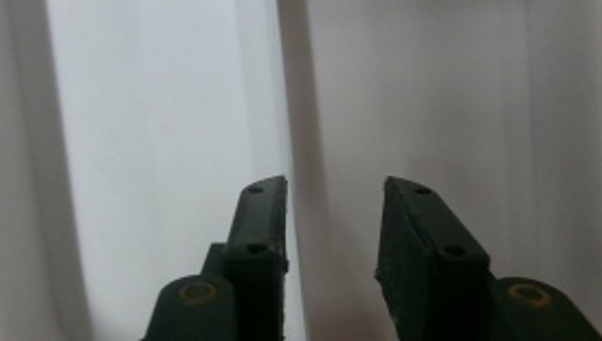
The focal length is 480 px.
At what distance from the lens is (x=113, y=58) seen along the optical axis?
136 mm

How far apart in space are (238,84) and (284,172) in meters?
0.03

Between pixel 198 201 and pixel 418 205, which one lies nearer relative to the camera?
pixel 418 205

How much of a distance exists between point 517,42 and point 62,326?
0.16 meters

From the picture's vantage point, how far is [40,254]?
0.448 ft

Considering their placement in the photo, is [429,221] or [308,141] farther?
[308,141]

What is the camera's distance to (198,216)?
139 millimetres

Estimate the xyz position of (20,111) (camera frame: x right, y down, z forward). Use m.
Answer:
(-0.079, -0.017, 0.133)

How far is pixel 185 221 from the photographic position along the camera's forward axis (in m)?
0.14

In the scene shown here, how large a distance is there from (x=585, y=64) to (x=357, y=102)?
5.8 centimetres

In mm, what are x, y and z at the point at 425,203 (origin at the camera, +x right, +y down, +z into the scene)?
(24, 6, 91)

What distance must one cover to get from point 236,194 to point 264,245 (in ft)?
0.21

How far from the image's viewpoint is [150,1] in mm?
136

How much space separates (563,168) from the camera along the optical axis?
0.13m

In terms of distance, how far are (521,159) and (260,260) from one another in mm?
101

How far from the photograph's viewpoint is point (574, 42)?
125 mm

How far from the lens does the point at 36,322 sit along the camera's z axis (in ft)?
0.43

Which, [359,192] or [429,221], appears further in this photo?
[359,192]

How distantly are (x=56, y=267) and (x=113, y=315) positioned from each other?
0.072 feet

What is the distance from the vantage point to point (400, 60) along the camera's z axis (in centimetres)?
13.9

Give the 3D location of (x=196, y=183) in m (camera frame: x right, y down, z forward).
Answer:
(-0.030, 0.004, 0.138)
